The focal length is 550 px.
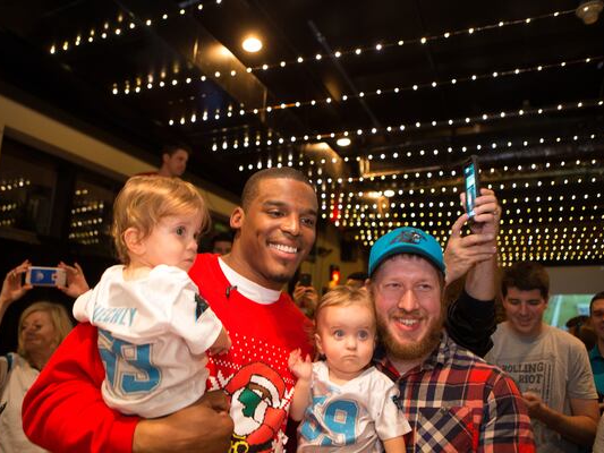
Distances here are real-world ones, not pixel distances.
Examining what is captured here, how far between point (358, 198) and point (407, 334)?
2894 millimetres

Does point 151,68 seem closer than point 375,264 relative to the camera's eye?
No

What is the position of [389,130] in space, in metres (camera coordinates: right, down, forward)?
(0.66, -0.72, 4.14)

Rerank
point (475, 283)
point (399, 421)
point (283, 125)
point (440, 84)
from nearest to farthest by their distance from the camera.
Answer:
point (399, 421) < point (475, 283) < point (440, 84) < point (283, 125)

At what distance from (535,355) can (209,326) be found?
8.05ft

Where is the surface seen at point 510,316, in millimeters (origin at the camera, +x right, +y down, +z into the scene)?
(1267, 548, 3360)

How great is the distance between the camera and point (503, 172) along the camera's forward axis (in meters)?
3.74

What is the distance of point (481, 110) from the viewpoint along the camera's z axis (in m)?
6.11

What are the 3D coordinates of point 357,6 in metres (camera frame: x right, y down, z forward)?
(0.45, -1.80, 4.49)

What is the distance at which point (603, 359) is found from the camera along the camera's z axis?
391 cm

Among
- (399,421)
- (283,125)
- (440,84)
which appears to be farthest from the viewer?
(283,125)

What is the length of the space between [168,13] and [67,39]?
2.80 feet

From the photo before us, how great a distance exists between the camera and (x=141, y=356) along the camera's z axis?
1488 mm

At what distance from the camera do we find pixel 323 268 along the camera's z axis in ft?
34.2

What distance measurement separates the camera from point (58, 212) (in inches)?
235

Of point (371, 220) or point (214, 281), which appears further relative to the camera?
point (371, 220)

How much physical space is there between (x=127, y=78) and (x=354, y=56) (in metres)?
1.91

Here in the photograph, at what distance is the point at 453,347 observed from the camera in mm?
1884

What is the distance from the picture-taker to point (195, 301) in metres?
1.52

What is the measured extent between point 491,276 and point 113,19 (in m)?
3.09

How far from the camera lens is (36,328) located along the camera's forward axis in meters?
3.49

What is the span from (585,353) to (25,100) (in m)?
5.10

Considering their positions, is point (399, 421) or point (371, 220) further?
point (371, 220)
